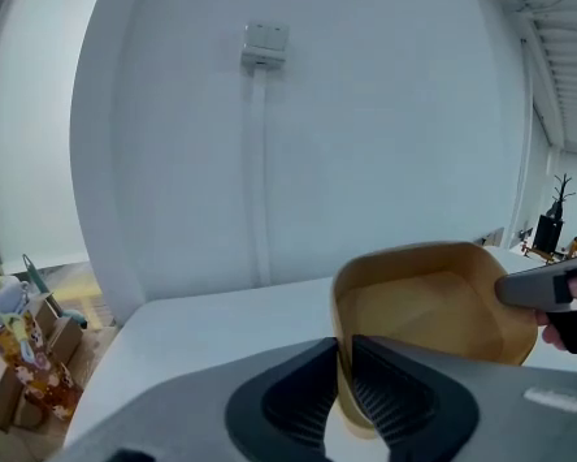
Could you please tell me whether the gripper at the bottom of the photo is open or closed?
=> Nearly or fully closed
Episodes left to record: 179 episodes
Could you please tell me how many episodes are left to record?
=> 179 episodes
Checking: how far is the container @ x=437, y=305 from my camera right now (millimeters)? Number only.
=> 128
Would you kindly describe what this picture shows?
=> A dark two-fingered gripper is at a tan, open container that is tilted up on a white table, with a hand holding a grey object at the right and a white wall behind.
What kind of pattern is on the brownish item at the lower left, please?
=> A multicoloured, floral-like print
